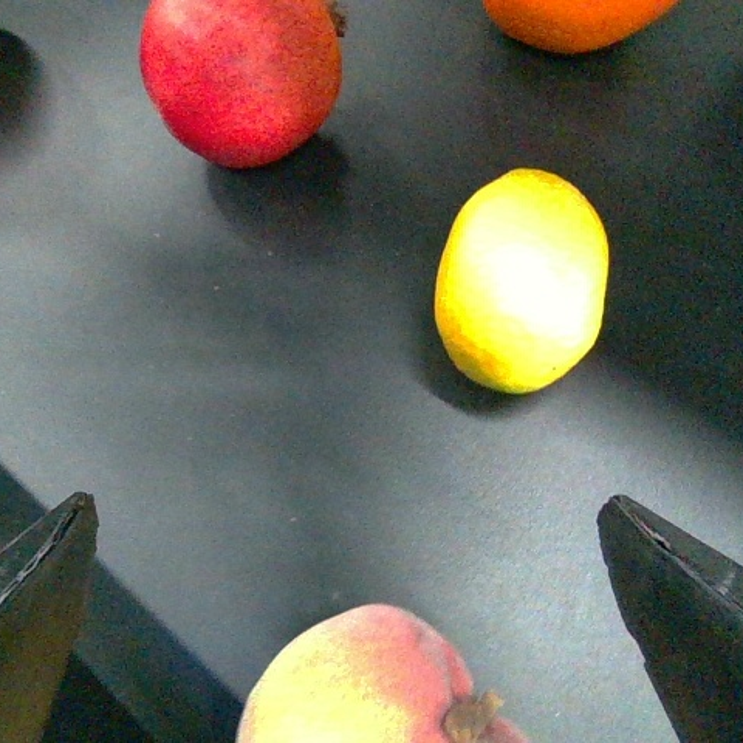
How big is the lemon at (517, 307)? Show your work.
Actual size ≈ 7.6 cm
Edges: (507, 392), (535, 169)
Size in pixels = √((535 - 507)² + (392 - 169)²) = 225 px
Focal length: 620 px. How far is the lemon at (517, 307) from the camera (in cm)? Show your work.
Distance from the camera = focal length · actual size / size in pixels = 620 · 7.6 / 225 = 20.9 cm
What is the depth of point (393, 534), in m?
0.217
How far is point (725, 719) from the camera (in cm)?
7.5
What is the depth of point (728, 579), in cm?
7.6
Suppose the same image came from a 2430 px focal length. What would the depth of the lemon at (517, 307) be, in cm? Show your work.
Distance from the camera = focal length · actual size / size in pixels = 2430 · 7.6 / 225 = 82.1 cm
